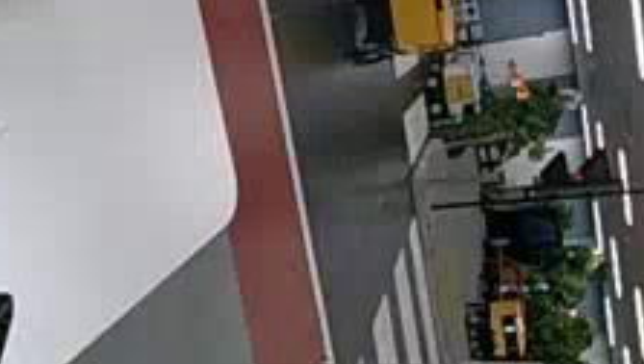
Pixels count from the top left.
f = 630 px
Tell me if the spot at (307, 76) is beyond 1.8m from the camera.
yep
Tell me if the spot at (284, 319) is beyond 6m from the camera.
nope
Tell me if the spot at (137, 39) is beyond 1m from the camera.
nope
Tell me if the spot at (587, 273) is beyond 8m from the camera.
yep
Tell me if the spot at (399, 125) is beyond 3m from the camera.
yep
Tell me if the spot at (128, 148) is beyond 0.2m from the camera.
yep
